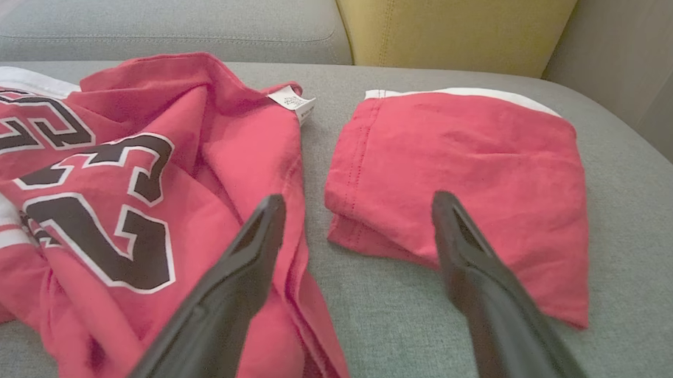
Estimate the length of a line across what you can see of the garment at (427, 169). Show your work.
Real size ≈ 16.1 cm
Opposite edges: (339, 139), (587, 224)
Apparent size = √((587 - 339)² + (224 - 139)²) = 262 px
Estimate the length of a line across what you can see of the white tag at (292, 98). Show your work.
Real size ≈ 3.4 cm
Opposite edges: (281, 88), (311, 114)
Apparent size = √((311 - 281)² + (114 - 88)²) = 40 px
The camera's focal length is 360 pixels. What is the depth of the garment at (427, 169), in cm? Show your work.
Depth = focal length × real size / apparent size = 360 × 16.1 / 262 = 22.1 cm
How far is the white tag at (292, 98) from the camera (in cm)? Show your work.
Depth = focal length × real size / apparent size = 360 × 3.4 / 40 = 30.6 cm
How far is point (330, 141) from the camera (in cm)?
29.5
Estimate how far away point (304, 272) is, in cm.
16.7
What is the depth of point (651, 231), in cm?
26.6
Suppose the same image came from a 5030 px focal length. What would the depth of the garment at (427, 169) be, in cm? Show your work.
Depth = focal length × real size / apparent size = 5030 × 16.1 / 262 = 309.1 cm
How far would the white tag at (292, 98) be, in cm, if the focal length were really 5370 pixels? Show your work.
Depth = focal length × real size / apparent size = 5370 × 3.4 / 40 = 456.4 cm
